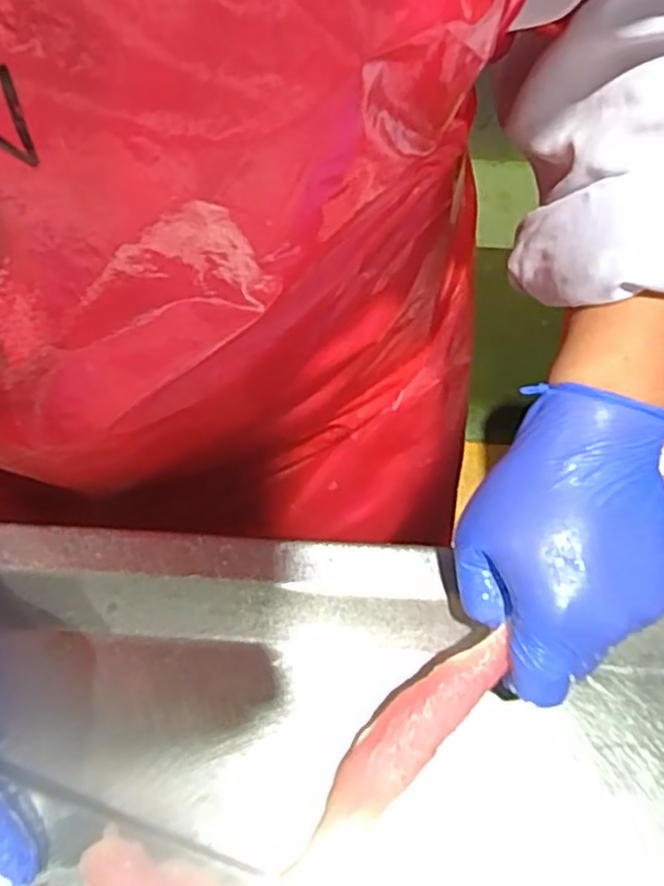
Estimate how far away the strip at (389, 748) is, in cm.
31.6
